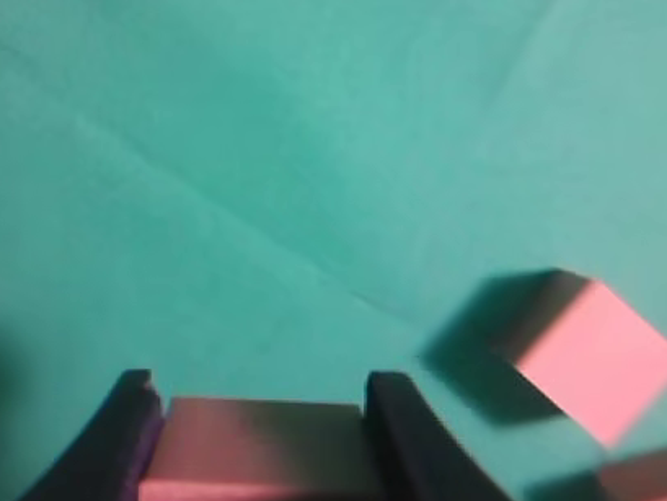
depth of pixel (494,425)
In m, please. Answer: Around 0.24 m
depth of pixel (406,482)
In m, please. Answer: Around 0.09 m
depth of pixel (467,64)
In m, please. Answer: Around 0.23 m
